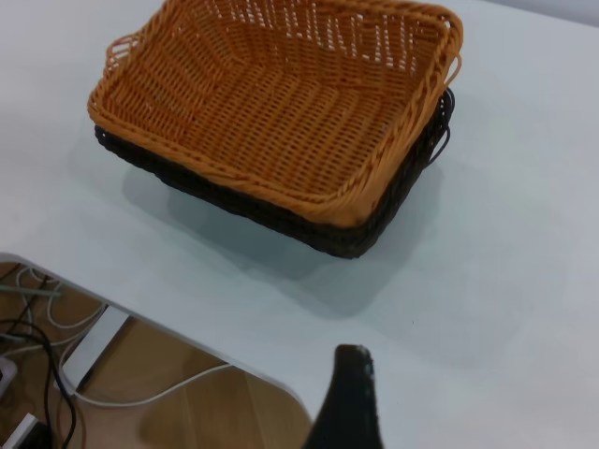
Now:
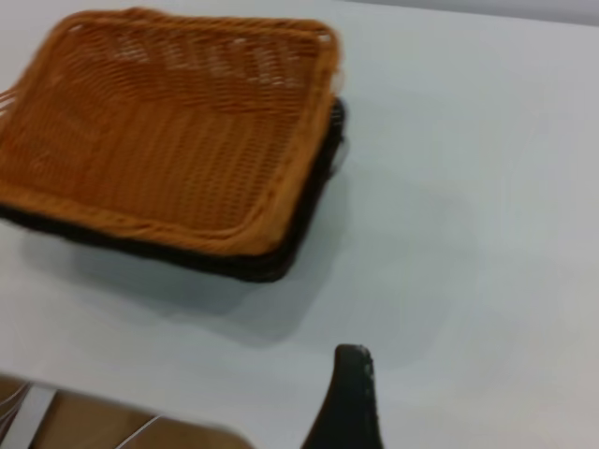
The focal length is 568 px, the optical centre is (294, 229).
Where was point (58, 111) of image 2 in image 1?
[177, 61]
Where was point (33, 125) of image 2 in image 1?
[153, 70]
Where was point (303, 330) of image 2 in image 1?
[371, 309]
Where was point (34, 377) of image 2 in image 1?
[112, 299]
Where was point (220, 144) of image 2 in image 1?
[322, 115]
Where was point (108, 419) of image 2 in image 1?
[163, 361]
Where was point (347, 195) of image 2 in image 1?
[438, 186]
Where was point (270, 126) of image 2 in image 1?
[374, 105]
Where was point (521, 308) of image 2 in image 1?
out of view
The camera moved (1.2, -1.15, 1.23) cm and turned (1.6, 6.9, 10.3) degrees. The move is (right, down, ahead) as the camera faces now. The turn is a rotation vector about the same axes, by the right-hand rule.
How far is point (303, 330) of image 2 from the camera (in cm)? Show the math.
Same point in image 1: (371, 309)
Lens distortion: small
Corrected for the turn = (371, 309) rotated by (-1.6, -6.9, -10.3) degrees = (317, 315)
Shift in y = 315 - 330 = -15 px
Pixels from centre = 315 - 229 = 86 px
Depth = (focal length * move down - pixels from centre * move ahead) / shift = (568 * (-1.15) - 86 * 1.23) / (-15) = (-653.2 - 105.78) / (-15) = -758.98 / (-15) = 50.6 cm
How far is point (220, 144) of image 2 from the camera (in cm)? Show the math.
Same point in image 1: (322, 115)
Lens distortion: small
Corrected for the turn = (322, 115) rotated by (-1.6, -6.9, -10.3) degrees = (234, 134)
Shift in x = 234 - 220 = 14 px
Pixels from centre = 234 - 294 = -60 px
Depth = (focal length * move right - pixels from centre * move ahead) / shift = (568 * 1.2 - (-60) * 1.23) / 14 = (681.6 - (-73.8)) / 14 = 755.4 / 14 = 54.0 cm
